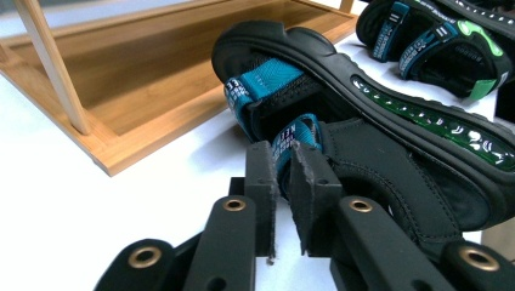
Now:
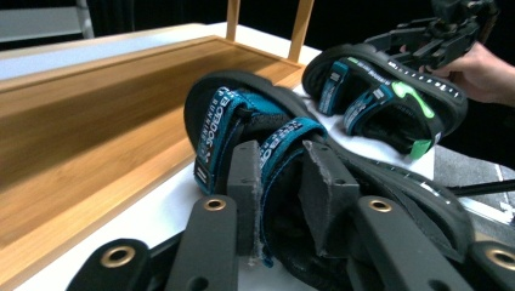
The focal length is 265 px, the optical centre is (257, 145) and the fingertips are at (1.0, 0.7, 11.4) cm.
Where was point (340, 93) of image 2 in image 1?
[398, 36]
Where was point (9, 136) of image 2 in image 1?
[98, 65]
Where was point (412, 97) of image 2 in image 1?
[479, 35]
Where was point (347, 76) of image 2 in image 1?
[408, 16]
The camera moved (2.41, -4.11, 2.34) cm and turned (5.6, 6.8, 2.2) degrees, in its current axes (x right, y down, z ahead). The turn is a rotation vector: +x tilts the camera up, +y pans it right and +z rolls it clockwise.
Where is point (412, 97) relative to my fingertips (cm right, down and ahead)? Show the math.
Same point in image 1: (479, 35)
Lens distortion: small
Without the rotation = (479, 35) rotated by (-5.6, -6.8, -2.2) degrees = (421, 65)
Disparity in y = 65 - 97 = -32 px
Pixels from centre = 65 - 145 = -80 px
Depth = (focal length * move down - pixels from centre * move ahead) / disparity = (265 * (-4.11) - (-80) * 2.34) / (-32) = (-1089.15 - (-187.2)) / (-32) = -901.95 / (-32) = 28.2 cm
Right of the camera: about 16.7 cm
Down from the camera: about -5.2 cm
Offset = (right, down, depth) - fingertips = (16.7, -5.2, 28.2) - (1.0, 0.7, 11.4) = (15.7, -5.9, 16.8) cm
If I closed now, would that point be between the fingertips? no
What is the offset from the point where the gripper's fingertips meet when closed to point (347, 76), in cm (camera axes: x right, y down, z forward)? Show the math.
Same point in image 1: (408, 16)
Lens distortion: small
Without the rotation = (408, 16) rotated by (-5.6, -6.8, -2.2) degrees = (360, 48)
Disparity in y = 48 - 76 = -28 px
Pixels from centre = 48 - 145 = -97 px
Depth = (focal length * move down - pixels from centre * move ahead) / disparity = (265 * (-4.11) - (-97) * 2.34) / (-28) = (-1089.15 - (-226.98)) / (-28) = -862.17 / (-28) = 30.8 cm
Right of the camera: about 10.6 cm
Down from the camera: about -8.1 cm
Offset = (right, down, depth) - fingertips = (10.6, -8.1, 30.8) - (1.0, 0.7, 11.4) = (9.6, -8.8, 19.4) cm
If I closed now, would that point be between the fingertips? no
